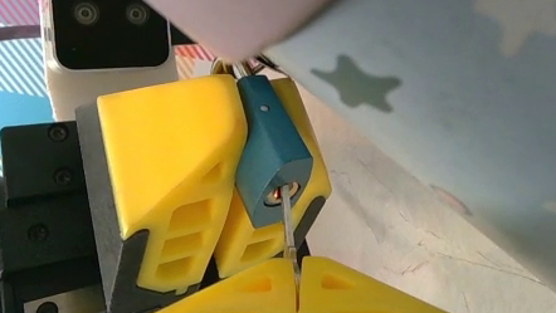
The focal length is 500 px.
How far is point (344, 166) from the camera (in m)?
0.305
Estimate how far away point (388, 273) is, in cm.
23.2
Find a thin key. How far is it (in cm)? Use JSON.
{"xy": [287, 219], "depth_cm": 11.1}
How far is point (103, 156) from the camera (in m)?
0.112
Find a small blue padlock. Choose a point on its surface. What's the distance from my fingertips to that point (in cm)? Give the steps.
Where the fingertips would meet: pixel (296, 283), depth: about 9.3 cm
Small blue padlock: pixel (272, 151), depth: about 9.9 cm
Ahead = object depth - fingertip depth = 9.9 - 9.3 = 0.6 cm
Right of the fingertips: about -0.5 cm
Down from the fingertips: about -2.4 cm
Total distance = sqrt(ahead^2 + right^2 + down^2) = sqrt(0.6^2 + (-0.5)^2 + (-2.4)^2) = 2.5 cm
